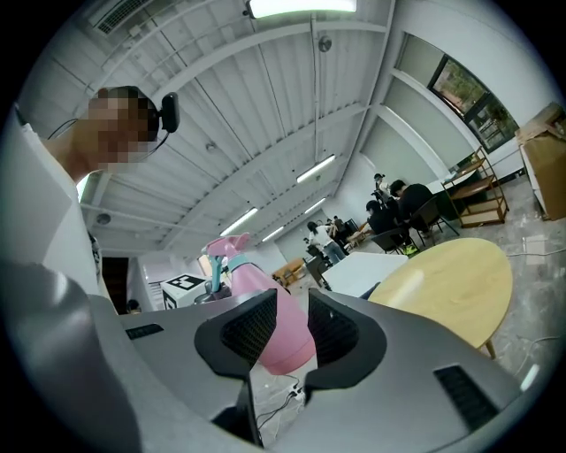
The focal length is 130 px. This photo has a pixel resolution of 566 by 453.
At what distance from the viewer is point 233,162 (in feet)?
6.270

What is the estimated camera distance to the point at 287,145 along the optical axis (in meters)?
2.045

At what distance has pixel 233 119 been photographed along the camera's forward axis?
131.5cm

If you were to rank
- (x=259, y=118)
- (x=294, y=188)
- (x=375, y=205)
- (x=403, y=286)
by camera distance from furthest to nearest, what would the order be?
(x=294, y=188), (x=375, y=205), (x=259, y=118), (x=403, y=286)

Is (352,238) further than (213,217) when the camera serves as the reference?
Yes

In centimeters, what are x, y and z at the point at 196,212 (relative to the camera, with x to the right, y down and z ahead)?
(-163.8, -21.0, 210.5)

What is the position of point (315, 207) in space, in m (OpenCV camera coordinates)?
(0.907, -0.585, 4.504)

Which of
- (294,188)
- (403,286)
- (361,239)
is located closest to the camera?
(403,286)

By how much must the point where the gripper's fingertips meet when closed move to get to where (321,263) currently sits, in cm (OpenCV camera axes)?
(79.0, 87.4, 298.3)

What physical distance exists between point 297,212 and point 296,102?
3175mm

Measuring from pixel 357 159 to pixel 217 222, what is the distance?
172.49 inches

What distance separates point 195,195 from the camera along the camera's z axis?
6.420 ft

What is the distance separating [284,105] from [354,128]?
222.0cm

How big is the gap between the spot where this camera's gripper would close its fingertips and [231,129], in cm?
196.1

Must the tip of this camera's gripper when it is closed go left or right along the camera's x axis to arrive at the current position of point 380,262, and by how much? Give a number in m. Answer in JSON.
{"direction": "right", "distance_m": 0.878}

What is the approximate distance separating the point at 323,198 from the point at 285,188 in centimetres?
151.5

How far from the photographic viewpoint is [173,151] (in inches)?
46.03

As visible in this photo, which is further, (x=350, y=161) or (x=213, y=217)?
(x=350, y=161)

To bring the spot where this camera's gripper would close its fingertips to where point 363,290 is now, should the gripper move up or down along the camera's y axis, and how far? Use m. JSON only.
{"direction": "down", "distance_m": 0.455}

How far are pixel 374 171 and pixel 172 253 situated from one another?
5705 millimetres

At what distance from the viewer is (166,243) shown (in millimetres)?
2149

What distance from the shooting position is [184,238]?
2611mm

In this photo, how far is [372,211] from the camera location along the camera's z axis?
1767 mm

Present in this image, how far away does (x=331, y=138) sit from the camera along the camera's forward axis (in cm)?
275.4

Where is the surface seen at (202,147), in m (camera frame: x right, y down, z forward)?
(-1.098, -0.979, 1.382)

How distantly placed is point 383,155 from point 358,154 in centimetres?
84.1

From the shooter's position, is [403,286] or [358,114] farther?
[358,114]
